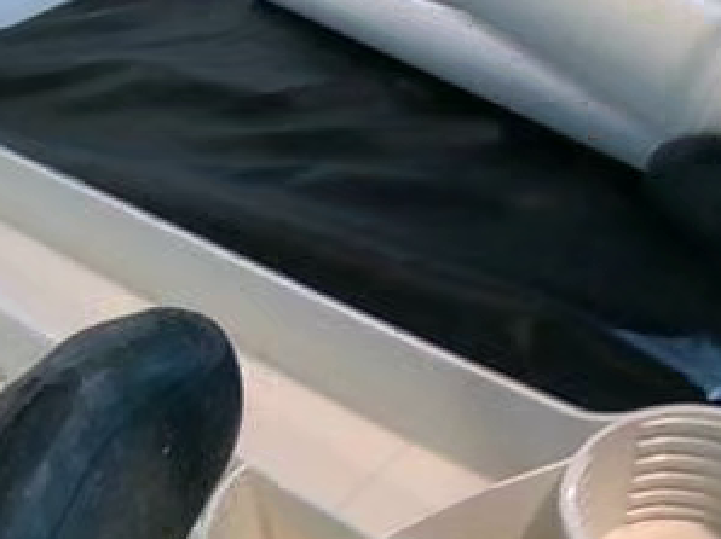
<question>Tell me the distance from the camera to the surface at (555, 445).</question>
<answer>21.2 cm.</answer>
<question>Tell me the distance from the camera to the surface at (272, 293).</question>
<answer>26.4 cm.</answer>
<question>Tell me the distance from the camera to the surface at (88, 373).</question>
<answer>7.9 cm.</answer>
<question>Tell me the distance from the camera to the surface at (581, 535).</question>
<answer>19.0 cm.</answer>
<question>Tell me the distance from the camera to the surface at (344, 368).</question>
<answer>25.2 cm.</answer>
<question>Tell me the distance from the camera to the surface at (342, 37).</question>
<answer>47.3 cm.</answer>
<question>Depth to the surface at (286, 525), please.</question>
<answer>21.5 cm.</answer>
